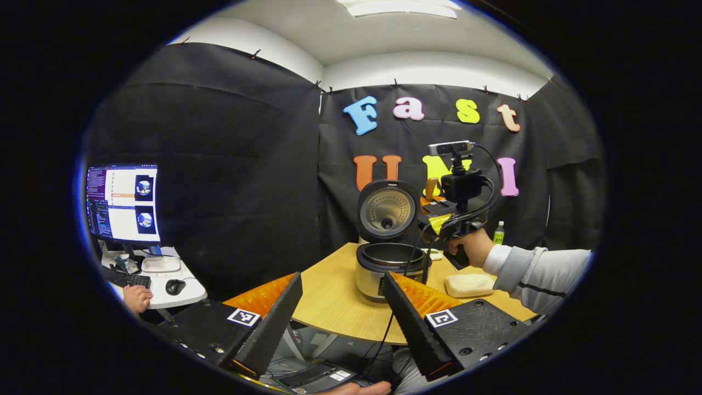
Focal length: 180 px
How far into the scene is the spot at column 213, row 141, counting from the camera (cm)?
60.9
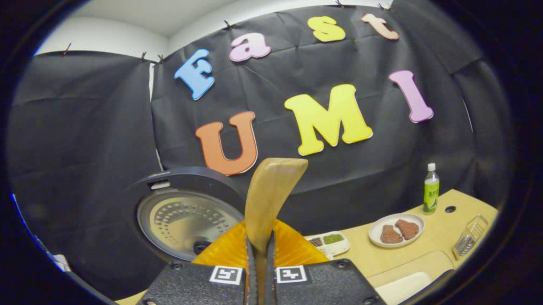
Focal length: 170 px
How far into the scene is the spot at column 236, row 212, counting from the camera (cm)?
20.2
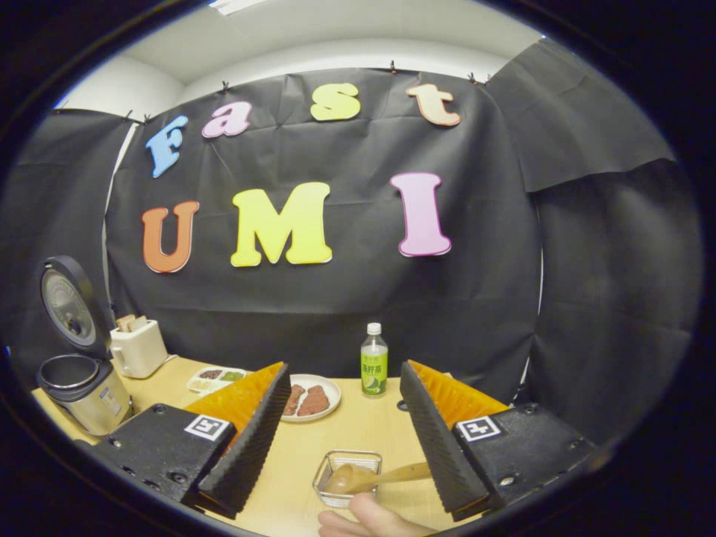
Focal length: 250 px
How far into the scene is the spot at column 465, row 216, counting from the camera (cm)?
71.8
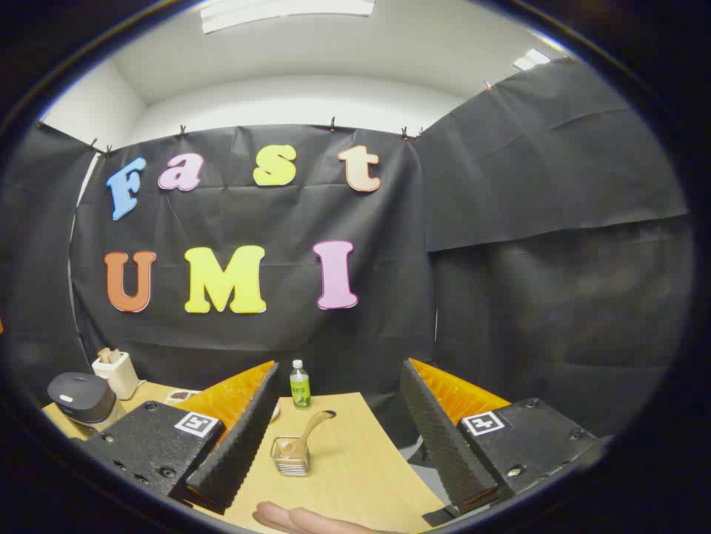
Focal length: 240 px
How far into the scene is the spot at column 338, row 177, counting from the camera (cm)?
102.0
